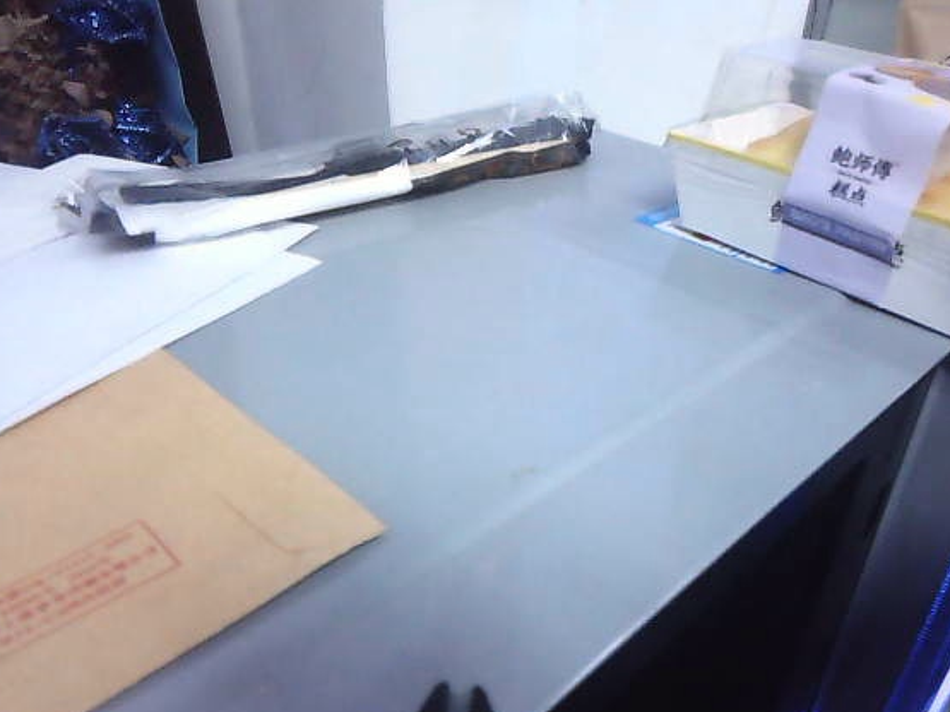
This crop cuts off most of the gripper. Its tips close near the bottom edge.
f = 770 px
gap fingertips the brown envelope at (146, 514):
3.5 in
